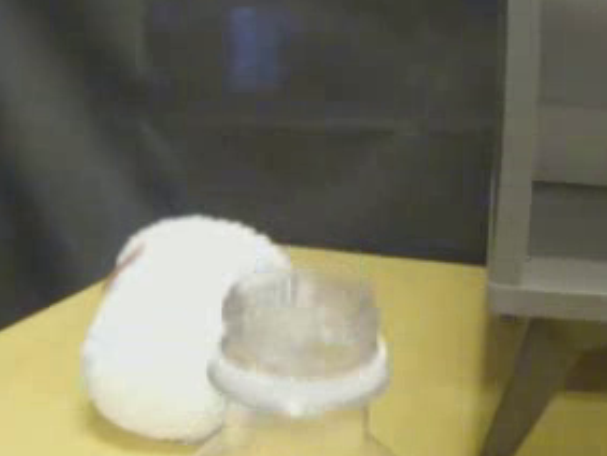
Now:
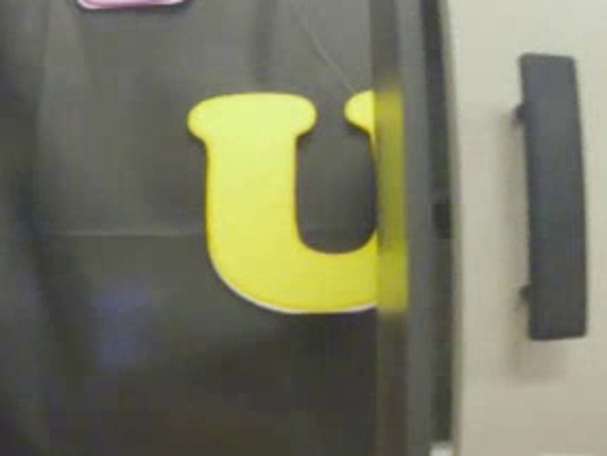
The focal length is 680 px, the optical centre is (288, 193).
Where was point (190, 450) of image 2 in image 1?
[297, 73]
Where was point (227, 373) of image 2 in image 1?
out of view
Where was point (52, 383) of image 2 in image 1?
[158, 10]
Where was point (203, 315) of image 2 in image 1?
out of view
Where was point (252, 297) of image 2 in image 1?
out of view
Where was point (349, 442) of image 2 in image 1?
[471, 63]
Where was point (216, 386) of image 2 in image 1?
[329, 0]
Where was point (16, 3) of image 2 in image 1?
out of view
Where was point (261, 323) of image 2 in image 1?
out of view
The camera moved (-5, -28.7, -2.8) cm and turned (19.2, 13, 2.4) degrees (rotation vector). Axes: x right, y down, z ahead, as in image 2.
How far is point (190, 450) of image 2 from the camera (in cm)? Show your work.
In image 1: (297, 73)
Lens distortion: too large to triangulate
Estimated depth ≈ 88.0 cm
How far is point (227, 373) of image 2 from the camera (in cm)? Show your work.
In image 1: out of view, so can't triangulate
Estimated depth ≈ 89.3 cm
